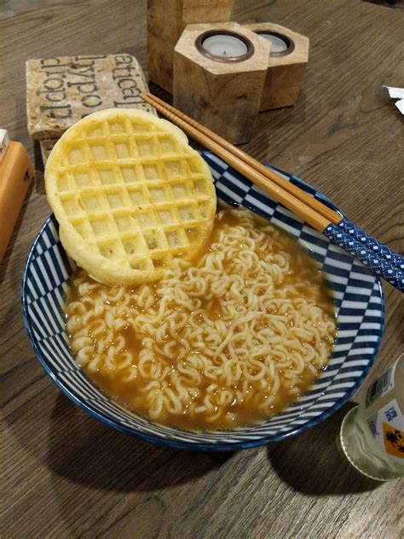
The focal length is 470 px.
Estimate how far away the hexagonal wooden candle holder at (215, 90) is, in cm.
36.7
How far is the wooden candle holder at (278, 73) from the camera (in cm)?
41.1
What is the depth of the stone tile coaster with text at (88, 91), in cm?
37.7
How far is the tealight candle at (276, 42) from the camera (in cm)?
41.3
